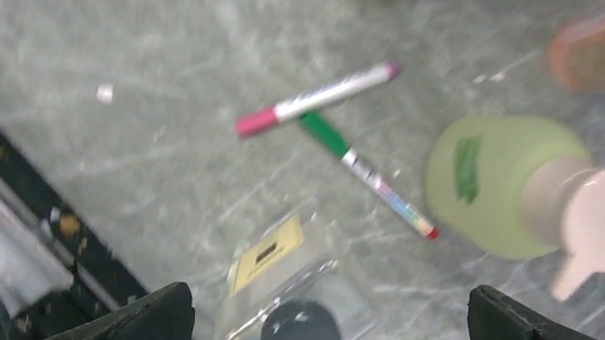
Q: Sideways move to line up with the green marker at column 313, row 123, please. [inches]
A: 1 inch left or so.
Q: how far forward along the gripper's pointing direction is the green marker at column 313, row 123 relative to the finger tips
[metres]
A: About 0.20 metres along the axis.
